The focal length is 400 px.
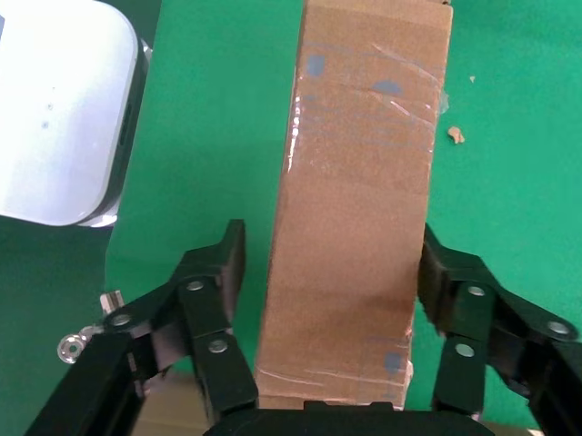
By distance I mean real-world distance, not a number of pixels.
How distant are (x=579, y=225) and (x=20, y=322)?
1.39 metres

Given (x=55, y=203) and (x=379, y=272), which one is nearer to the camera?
(x=379, y=272)

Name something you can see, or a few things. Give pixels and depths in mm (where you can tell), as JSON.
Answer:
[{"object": "white housing", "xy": [35, 109], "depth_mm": 788}, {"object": "box", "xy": [355, 201]}]

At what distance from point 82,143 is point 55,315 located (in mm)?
650

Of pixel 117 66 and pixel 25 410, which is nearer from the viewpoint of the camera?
pixel 117 66

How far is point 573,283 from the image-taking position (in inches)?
16.17

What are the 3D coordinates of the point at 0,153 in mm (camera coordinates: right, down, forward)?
(-564, -126, 786)

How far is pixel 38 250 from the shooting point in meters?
1.20

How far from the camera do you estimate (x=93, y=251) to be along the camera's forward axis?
118.0 centimetres

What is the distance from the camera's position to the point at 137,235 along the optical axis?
42.5cm

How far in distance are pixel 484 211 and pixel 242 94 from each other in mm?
292

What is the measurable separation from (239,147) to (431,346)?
0.963 feet

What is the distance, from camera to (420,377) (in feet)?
1.33

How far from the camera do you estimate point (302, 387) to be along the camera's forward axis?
13.4 centimetres

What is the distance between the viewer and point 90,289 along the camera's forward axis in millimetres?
1176

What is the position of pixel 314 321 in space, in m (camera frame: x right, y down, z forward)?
(0.008, 0.035, 0.135)

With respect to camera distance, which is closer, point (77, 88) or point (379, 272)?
point (379, 272)

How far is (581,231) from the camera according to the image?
41.3 cm
